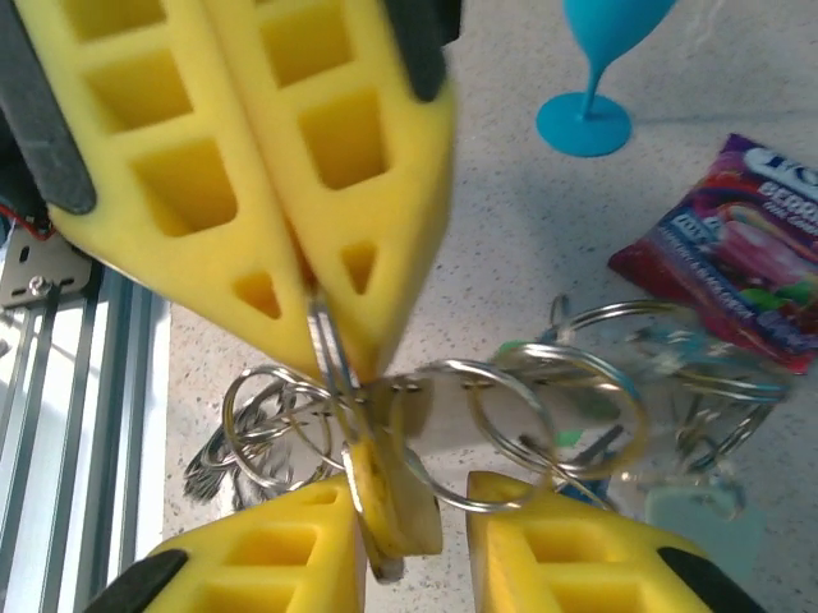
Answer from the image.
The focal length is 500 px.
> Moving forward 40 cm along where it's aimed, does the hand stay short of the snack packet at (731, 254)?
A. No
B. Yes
A. No
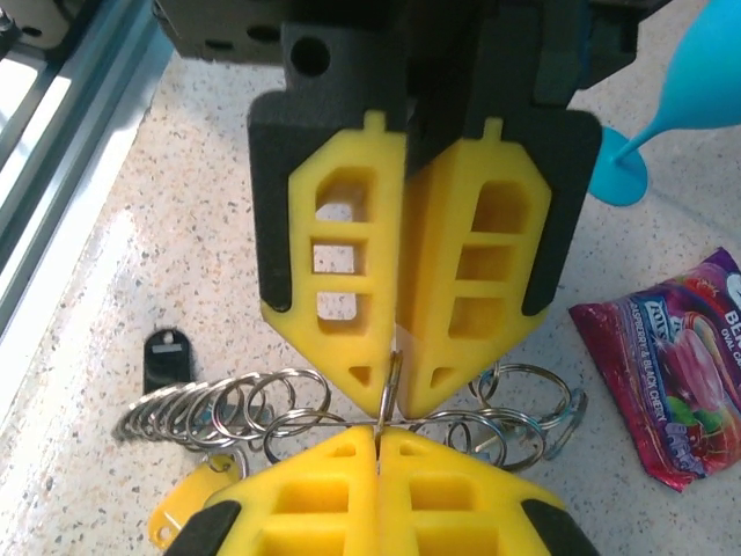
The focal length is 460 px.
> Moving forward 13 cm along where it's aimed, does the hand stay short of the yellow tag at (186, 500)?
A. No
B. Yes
A. No
